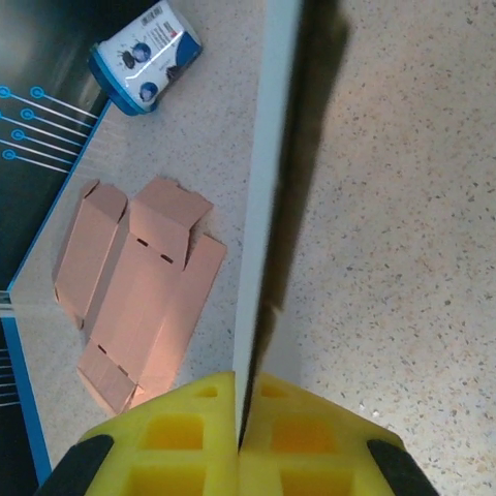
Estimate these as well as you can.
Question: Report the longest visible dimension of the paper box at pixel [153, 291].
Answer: Roughly 26.5 centimetres.

